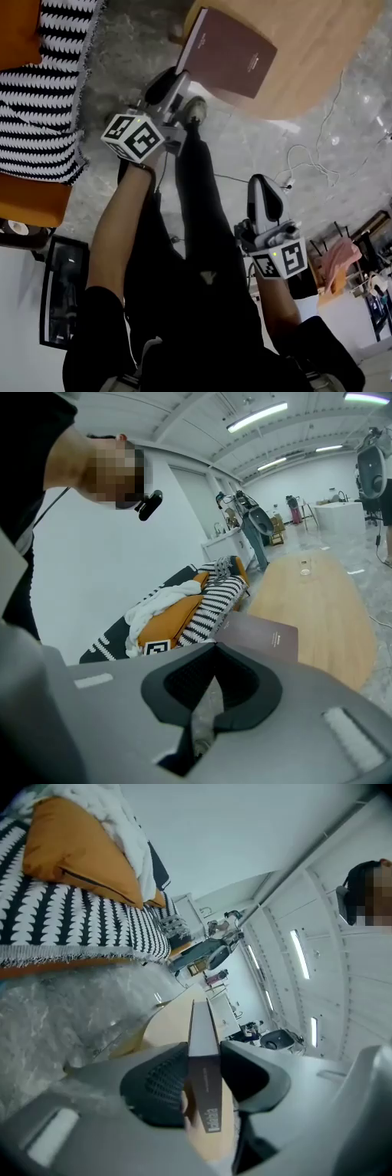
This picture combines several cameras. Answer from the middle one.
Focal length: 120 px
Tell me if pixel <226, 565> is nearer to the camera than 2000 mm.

Yes.

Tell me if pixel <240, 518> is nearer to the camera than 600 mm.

No.

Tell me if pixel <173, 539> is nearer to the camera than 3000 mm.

Yes.

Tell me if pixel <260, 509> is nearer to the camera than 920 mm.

No.

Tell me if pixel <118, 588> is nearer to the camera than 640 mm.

No.

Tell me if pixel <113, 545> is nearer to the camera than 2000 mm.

Yes.

